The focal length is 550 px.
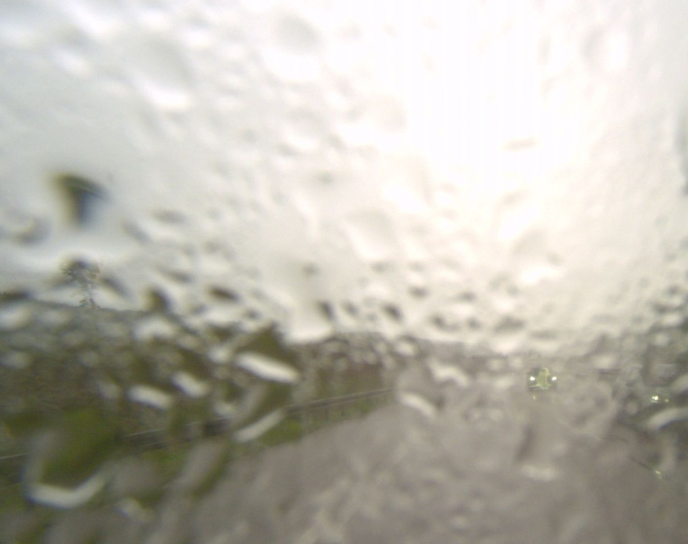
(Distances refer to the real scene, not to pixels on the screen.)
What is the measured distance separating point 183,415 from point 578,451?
11.6 metres

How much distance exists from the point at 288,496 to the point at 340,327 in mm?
41394

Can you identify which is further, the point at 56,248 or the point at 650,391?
the point at 56,248

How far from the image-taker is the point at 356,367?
147ft

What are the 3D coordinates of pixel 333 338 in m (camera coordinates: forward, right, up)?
(47.75, -0.45, -5.77)

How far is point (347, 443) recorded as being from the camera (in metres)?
12.8

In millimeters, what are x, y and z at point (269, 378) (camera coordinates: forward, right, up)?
(26700, -3251, -5099)

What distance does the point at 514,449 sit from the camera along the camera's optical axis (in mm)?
10177

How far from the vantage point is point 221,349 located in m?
28.2

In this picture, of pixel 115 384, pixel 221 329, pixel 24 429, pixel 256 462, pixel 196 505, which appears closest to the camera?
pixel 196 505

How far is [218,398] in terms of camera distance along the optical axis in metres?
20.2

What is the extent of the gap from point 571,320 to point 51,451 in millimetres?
12264

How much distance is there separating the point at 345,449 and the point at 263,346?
2285 centimetres

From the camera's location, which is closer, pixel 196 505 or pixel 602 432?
pixel 196 505

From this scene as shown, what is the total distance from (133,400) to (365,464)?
30.5 ft

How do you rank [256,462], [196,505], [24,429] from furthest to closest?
1. [24,429]
2. [256,462]
3. [196,505]

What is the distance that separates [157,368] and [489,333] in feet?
61.5

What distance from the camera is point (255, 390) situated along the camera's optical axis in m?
23.5

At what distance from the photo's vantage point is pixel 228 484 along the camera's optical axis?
8624mm

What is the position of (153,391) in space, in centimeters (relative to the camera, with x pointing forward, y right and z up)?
(1810, -553, -379)

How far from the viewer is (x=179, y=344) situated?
104ft

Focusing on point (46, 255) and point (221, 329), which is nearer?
point (46, 255)

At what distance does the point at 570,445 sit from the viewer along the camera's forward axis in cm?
1045
